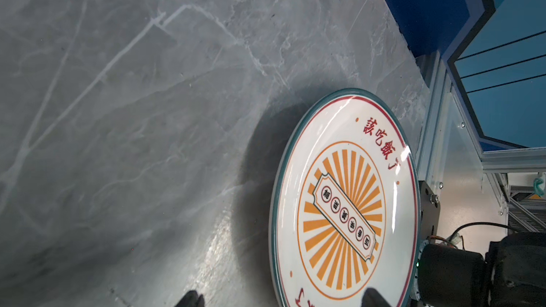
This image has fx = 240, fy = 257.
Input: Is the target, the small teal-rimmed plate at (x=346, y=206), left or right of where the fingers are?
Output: right
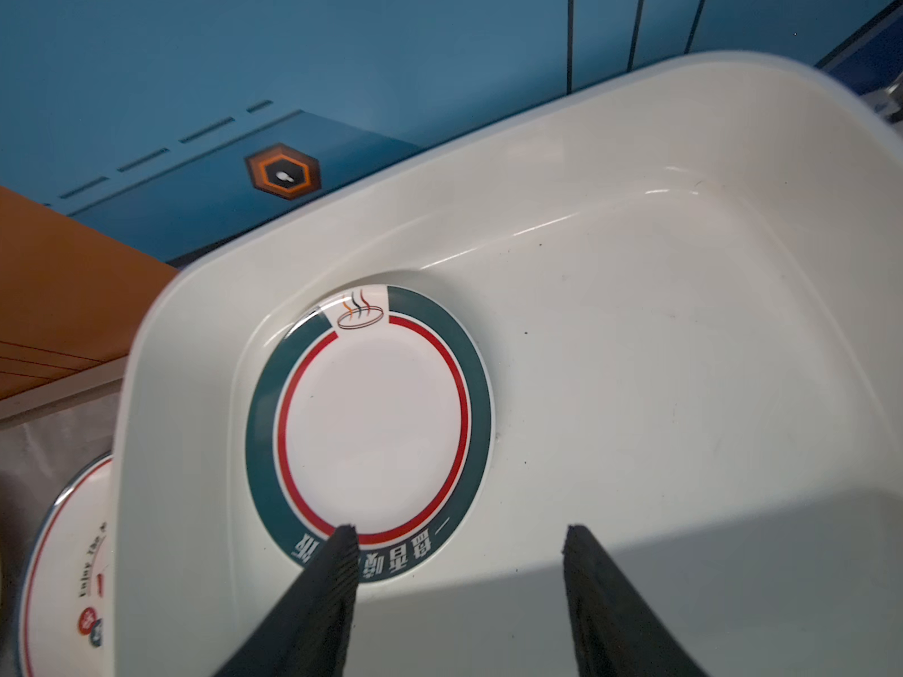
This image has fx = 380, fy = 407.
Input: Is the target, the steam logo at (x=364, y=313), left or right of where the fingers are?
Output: left
